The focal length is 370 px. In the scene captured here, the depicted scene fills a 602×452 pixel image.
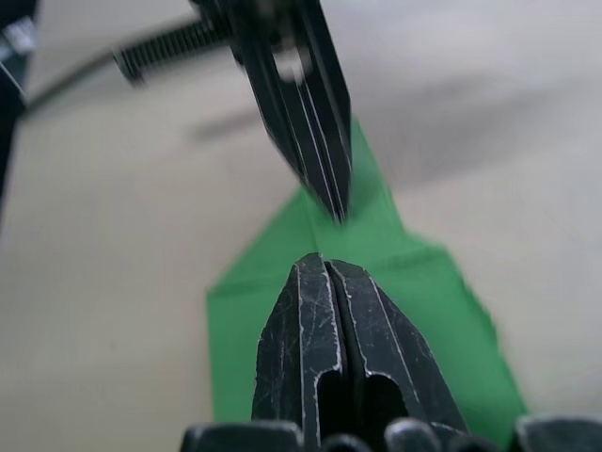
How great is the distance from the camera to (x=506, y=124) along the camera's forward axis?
14.8 centimetres

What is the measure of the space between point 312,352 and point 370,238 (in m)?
0.075

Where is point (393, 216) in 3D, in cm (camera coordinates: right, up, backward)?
(3.3, 0.2, -13.4)

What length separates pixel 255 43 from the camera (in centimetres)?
12.9

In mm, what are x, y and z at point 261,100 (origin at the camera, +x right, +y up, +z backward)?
(-14, 43, -128)

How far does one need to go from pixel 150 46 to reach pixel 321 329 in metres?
0.137

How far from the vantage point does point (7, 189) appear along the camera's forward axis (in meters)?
0.178

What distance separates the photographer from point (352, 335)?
6.5 cm

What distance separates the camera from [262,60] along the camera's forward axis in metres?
0.129

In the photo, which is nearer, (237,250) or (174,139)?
(237,250)

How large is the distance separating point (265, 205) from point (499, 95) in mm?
111

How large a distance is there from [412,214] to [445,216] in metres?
0.011

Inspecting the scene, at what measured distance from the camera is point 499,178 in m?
0.134

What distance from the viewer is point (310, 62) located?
0.130 meters

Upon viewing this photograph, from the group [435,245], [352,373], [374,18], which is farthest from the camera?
[374,18]

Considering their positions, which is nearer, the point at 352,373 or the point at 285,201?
the point at 352,373

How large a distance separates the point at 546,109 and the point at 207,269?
15.0 centimetres

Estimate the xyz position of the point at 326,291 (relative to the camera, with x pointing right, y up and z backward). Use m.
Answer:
(0.005, -0.014, -0.074)

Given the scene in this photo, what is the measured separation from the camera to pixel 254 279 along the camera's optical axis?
13.2cm

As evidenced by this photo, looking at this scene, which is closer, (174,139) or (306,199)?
(306,199)

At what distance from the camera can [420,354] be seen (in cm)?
6.4

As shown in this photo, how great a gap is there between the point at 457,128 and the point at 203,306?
0.397ft

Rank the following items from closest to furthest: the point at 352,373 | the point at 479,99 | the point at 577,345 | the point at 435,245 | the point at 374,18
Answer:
the point at 352,373
the point at 577,345
the point at 435,245
the point at 479,99
the point at 374,18
